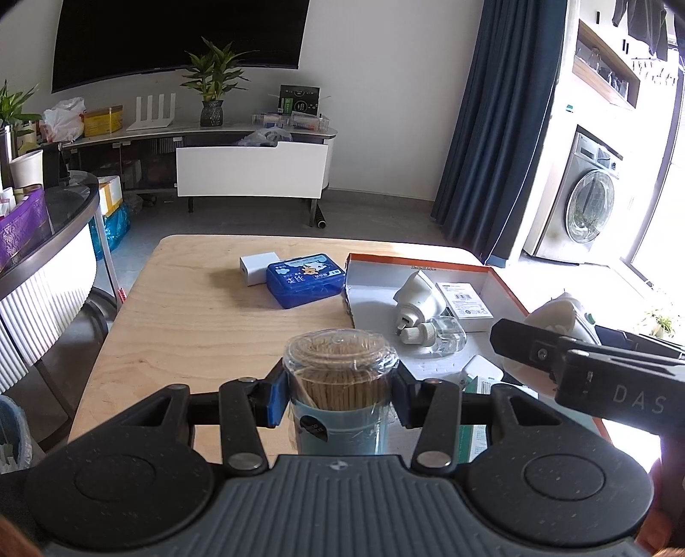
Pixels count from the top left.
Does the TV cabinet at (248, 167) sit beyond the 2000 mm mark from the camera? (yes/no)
No

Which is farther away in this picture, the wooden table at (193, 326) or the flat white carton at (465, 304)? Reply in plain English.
I'd go with the flat white carton.

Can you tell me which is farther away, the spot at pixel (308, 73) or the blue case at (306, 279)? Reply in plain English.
I think the spot at pixel (308, 73).

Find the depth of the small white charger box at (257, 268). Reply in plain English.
Its depth is about 393 mm.

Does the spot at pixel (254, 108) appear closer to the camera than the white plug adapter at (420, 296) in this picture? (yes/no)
No

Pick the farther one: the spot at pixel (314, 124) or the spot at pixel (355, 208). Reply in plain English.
The spot at pixel (355, 208) is further away.

